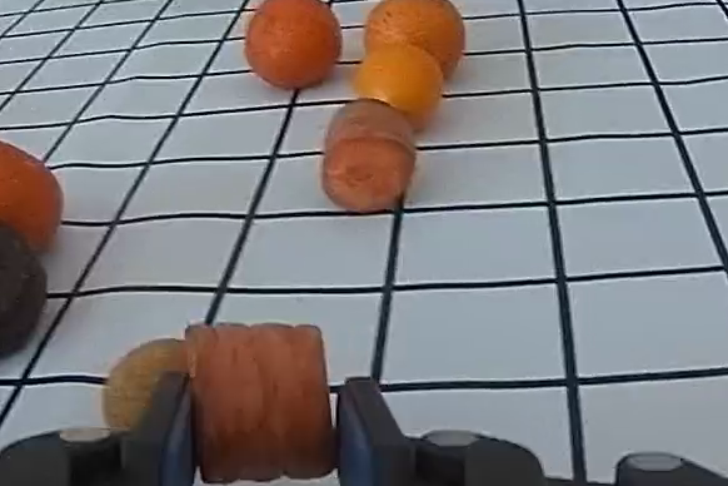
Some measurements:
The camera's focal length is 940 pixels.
### Set the gripper width for the carrot-coloured stub seen at (369, 143): how wide is it, in centimetres?
2.7 centimetres.

### For this image, determine the depth of the carrot-coloured stub seen at (369, 143).
Options: 14.4 centimetres | 27.3 centimetres | 51.8 centimetres
27.3 centimetres

